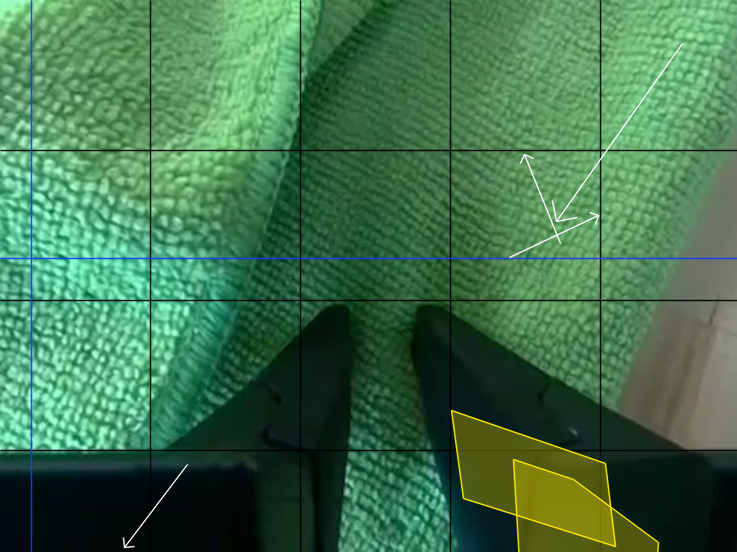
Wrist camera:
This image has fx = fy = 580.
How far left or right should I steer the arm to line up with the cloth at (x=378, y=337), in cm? The lateral offset of the cloth at (x=378, y=337) from the gripper fingertips is 0.3cm left.
